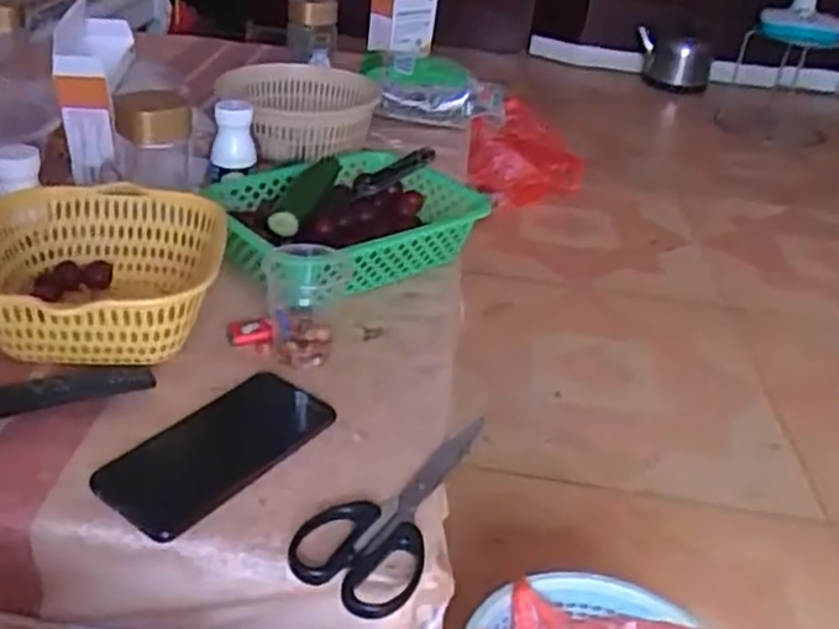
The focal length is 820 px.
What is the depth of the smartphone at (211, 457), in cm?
55.8
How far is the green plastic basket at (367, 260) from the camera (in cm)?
80.7
